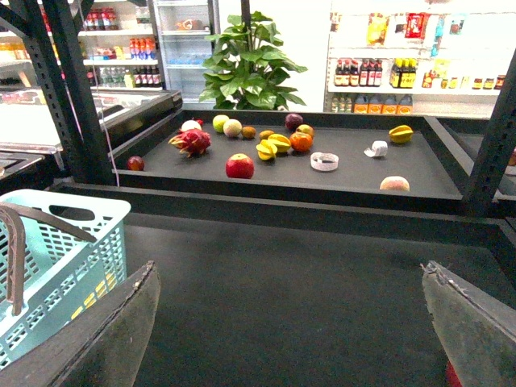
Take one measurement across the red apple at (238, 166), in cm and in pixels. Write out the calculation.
Physical span ≈ 8.8 cm
Edges: (226, 166), (253, 166)
Apparent span = 253 - 226 = 27 px
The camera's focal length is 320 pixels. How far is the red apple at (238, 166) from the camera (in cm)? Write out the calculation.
Depth = focal length · physical span / apparent span = 320 · 8.8 / 27 = 104.3 cm
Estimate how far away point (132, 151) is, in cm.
116.5
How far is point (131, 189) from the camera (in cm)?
88.4
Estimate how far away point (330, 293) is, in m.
0.638
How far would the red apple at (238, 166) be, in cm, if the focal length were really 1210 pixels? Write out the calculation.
Depth = focal length · physical span / apparent span = 1210 · 8.8 / 27 = 394.4 cm
